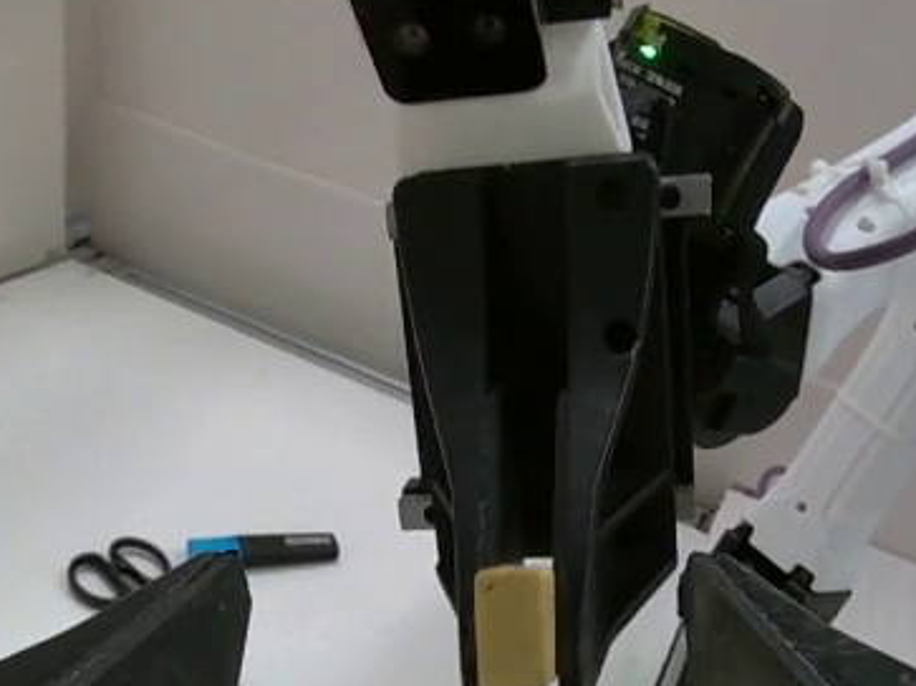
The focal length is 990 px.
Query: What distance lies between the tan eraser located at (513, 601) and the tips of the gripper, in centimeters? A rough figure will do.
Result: It's 3 centimeters.
